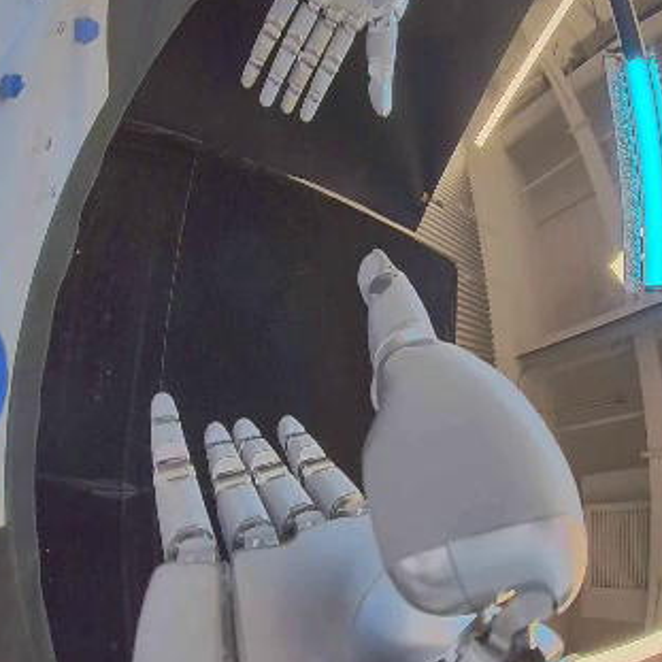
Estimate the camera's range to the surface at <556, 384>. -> 185.6 centimeters
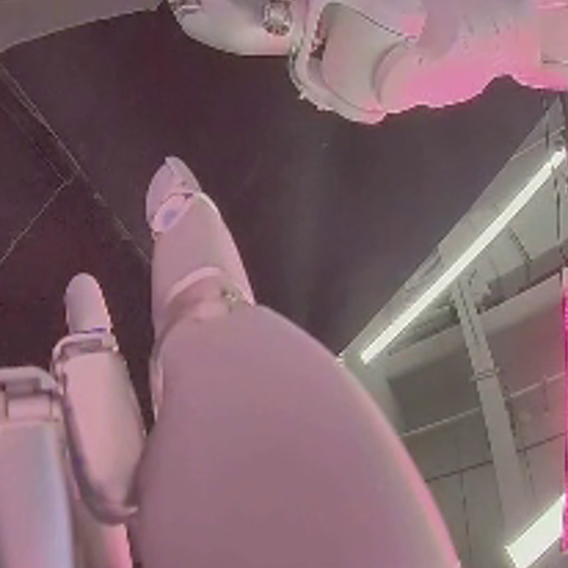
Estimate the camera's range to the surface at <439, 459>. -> 263.8 centimeters
